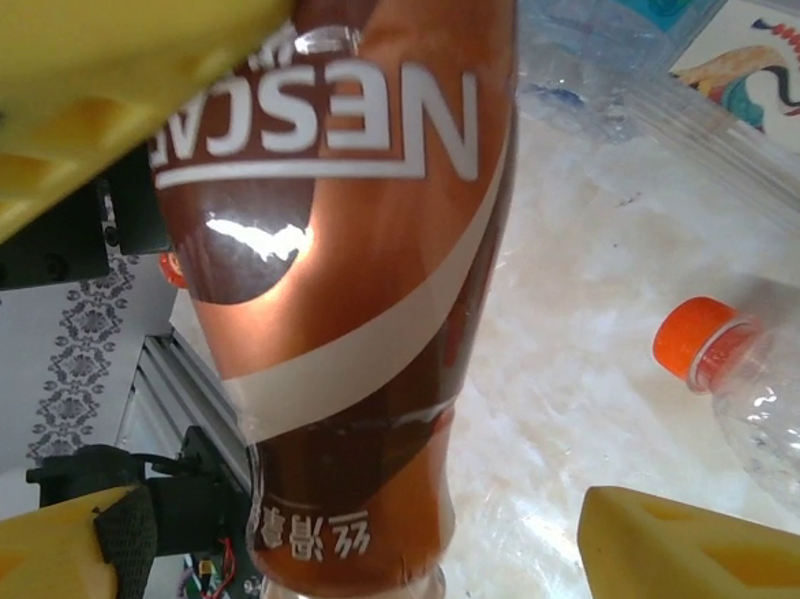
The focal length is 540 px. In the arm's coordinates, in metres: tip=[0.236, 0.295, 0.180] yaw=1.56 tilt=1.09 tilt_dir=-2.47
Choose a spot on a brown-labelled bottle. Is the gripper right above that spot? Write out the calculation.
Brown-labelled bottle: pixel (333, 183)
Going straight down, the gripper lands at: (716, 492)
Gap right in the image ~ 0.033 m (measured in the arm's xy plane; from this camera angle, the point appears left of the landing spot)
Gap up in the image ~ 0.038 m
Image right, in the arm's axes = (cos(yaw), sin(yaw)) = (cos(1.56), sin(1.56)) = (0.011, 1.000)
Image up, in the arm's axes = (-sin(yaw), cos(yaw)) = (-1.000, 0.011)
Move = gap right * image right + gap up * image up = 0.033 * (0.011, 1.000) + 0.038 * (-1.000, 0.011) = (-0.038, 0.033) m
New position = tip + move = (0.236, 0.295) + (-0.038, 0.033) = (0.198, 0.328) m
Length of the move = sqrt((-0.038)**2 + 0.033**2) = 0.050 m
Lined up (within 0.02 m)? 0.050 >= 0.02, so no
